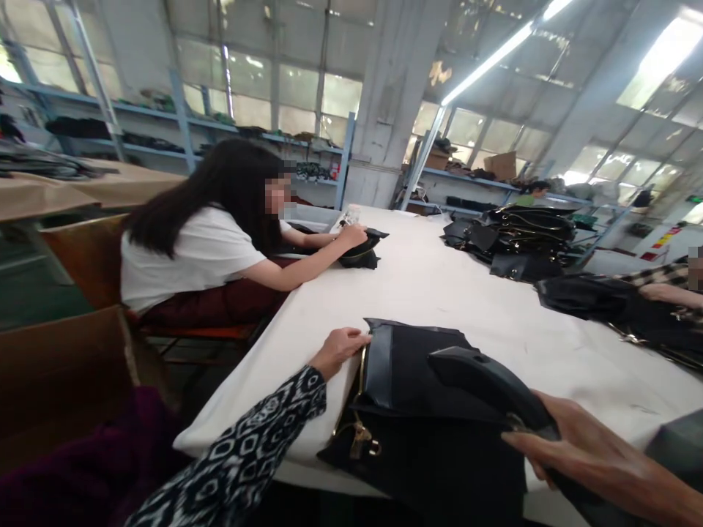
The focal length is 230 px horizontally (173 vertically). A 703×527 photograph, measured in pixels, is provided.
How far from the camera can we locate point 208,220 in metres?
0.632

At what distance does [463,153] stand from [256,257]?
11.925 ft

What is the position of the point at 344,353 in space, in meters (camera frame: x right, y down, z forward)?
(-0.008, 0.179, 0.340)

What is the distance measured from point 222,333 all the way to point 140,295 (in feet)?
0.992

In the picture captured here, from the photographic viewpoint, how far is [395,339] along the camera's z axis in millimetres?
422

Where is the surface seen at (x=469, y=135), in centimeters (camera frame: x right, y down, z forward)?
(180.6, -257.3, 327.8)

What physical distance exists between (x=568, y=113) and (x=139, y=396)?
5.450 m

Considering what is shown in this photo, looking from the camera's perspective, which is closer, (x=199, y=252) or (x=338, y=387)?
(x=338, y=387)

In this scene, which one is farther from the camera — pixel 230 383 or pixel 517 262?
pixel 517 262

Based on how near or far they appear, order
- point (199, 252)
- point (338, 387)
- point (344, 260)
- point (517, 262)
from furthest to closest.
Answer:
1. point (517, 262)
2. point (344, 260)
3. point (199, 252)
4. point (338, 387)

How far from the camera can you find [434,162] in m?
3.037

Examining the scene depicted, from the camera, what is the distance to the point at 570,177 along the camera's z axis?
3.604 meters

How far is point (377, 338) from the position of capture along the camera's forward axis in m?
0.424

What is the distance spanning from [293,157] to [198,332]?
3408 mm

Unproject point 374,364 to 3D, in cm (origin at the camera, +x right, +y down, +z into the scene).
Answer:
(3.9, 22.3, 36.8)

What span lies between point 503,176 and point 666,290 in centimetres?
308.5

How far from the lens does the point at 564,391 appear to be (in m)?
0.348

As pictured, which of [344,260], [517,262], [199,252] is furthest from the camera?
[517,262]

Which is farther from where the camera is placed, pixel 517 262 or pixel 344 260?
pixel 517 262

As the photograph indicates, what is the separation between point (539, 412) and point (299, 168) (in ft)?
12.662

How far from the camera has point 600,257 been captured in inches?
104.57

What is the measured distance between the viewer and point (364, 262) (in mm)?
802

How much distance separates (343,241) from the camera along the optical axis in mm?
708
